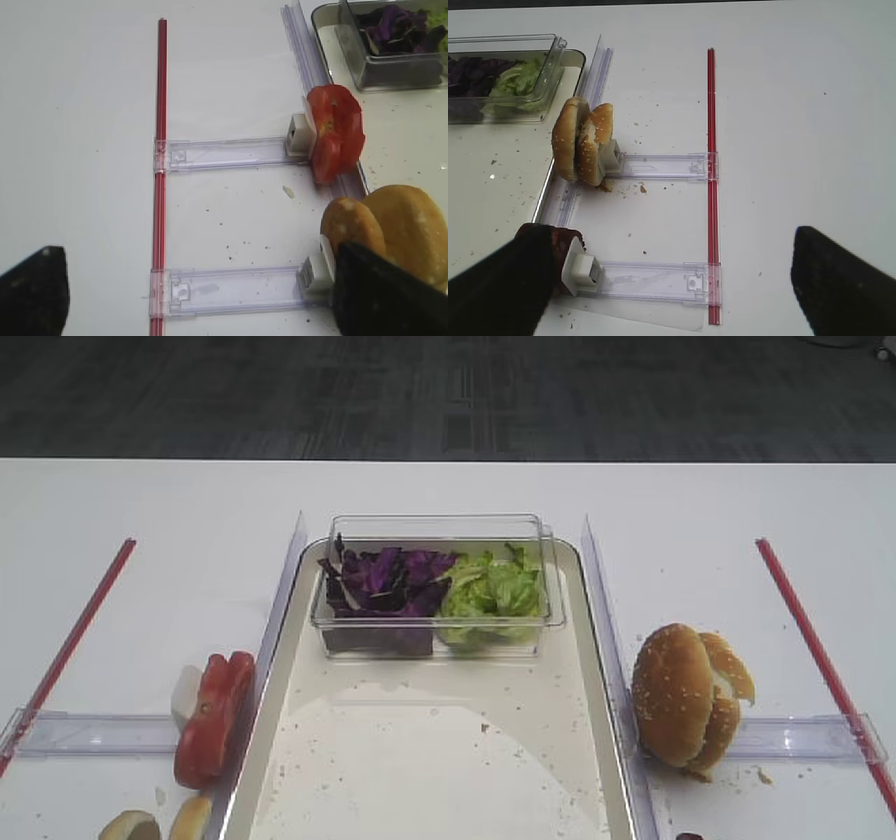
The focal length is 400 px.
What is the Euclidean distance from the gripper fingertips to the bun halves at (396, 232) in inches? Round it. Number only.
7
